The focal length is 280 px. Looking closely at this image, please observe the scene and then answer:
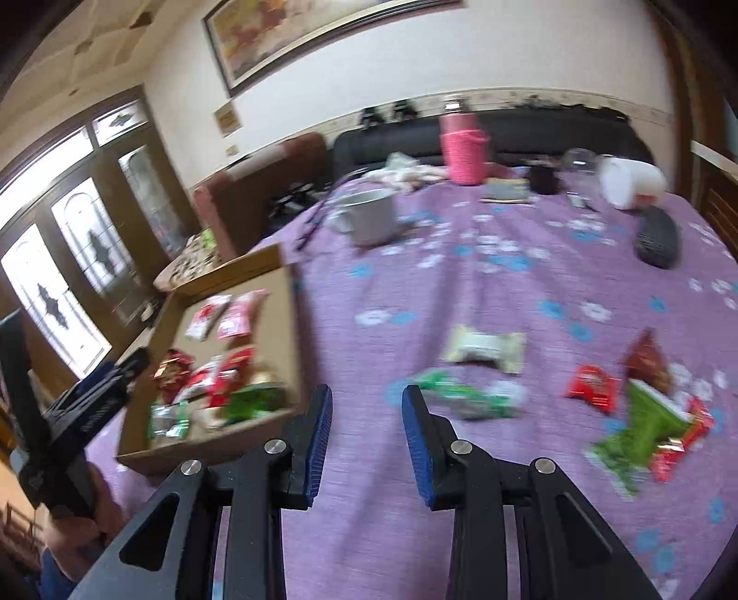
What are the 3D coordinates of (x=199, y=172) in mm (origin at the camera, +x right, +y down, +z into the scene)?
(-1810, -1597, 2411)

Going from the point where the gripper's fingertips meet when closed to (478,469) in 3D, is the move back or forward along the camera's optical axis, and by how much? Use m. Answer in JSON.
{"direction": "back", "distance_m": 0.061}

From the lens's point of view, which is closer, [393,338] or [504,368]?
[504,368]

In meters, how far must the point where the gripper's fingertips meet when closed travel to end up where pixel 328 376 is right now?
0.111

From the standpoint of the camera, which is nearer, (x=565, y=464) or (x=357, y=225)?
(x=565, y=464)

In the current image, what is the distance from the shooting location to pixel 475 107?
115.7 centimetres

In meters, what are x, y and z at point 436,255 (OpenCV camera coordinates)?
(0.083, -0.074, 0.317)

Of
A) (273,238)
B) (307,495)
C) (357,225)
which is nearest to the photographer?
(307,495)

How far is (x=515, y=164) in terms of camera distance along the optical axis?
1.075 metres

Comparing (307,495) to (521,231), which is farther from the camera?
(521,231)

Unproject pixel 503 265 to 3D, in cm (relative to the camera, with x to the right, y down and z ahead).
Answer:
(14.8, -5.7, 27.2)

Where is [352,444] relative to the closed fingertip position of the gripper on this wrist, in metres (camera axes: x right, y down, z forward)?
(-0.009, 0.050, 0.052)

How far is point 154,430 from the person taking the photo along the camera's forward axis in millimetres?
212

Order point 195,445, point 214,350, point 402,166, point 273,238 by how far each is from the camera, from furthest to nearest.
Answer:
point 402,166 > point 273,238 > point 214,350 > point 195,445

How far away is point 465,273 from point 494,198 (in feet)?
0.738

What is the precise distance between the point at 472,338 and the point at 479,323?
3.2 centimetres

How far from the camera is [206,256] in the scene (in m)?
1.801

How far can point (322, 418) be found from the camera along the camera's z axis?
9.4cm

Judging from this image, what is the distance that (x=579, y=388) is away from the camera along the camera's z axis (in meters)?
0.148

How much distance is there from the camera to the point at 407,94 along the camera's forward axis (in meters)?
1.269

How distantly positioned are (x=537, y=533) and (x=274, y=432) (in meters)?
0.171

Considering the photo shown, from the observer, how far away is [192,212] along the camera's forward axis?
274.8 cm

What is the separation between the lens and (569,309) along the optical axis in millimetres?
205

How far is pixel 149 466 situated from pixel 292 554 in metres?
0.168

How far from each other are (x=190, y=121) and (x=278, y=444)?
10.570 ft

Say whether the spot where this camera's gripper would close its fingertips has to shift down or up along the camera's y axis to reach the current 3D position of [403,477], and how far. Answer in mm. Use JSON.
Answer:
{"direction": "down", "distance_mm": 61}

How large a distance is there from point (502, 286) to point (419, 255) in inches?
4.49
